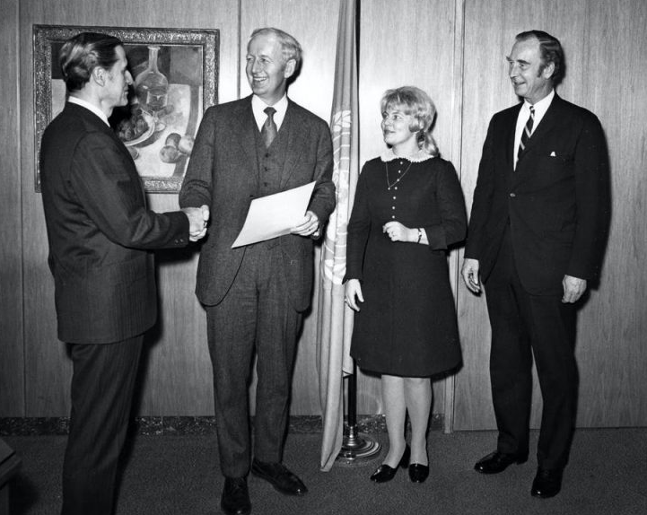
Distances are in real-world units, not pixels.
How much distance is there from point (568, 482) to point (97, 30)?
320 cm

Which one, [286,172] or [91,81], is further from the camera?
[286,172]

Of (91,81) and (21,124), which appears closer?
(91,81)

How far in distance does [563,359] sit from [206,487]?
169 cm

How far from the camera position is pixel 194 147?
311cm

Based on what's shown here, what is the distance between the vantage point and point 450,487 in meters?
3.28

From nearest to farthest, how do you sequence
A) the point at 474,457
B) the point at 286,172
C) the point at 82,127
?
the point at 82,127
the point at 286,172
the point at 474,457

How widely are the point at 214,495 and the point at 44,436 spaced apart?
125cm

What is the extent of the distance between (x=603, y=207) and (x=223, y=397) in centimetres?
181

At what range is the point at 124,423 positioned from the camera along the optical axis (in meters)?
2.58

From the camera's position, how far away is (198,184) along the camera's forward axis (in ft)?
10.0

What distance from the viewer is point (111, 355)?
2.47 metres

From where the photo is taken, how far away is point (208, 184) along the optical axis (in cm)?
308

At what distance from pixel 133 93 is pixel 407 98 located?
1489 mm

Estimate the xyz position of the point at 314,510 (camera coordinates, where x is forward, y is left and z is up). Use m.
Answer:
(3.06, 0.04, -1.06)

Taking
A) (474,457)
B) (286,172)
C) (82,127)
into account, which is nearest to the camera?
(82,127)

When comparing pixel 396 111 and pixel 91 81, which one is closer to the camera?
pixel 91 81

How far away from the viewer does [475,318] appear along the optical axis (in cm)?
401

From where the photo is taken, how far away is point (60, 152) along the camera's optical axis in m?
2.35

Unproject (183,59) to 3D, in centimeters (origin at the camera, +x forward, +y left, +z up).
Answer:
(379, 72, 102)

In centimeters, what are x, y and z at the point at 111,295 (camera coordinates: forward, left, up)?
(243, 70, -13)

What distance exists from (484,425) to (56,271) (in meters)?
2.56

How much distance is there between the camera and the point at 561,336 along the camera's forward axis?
3205 millimetres
